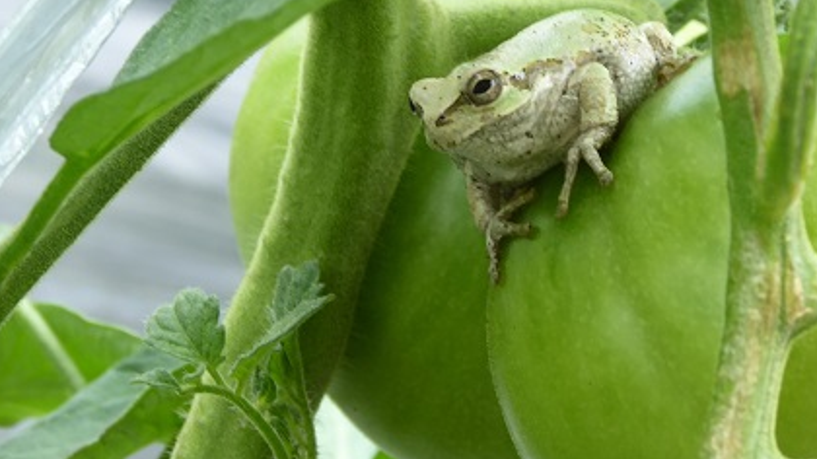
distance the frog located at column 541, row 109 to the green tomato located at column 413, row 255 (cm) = 3.5
